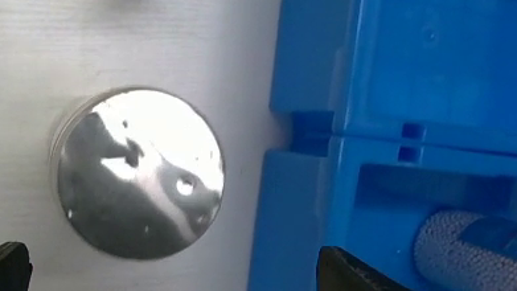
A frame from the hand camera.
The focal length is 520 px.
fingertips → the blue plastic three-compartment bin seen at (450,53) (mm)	305
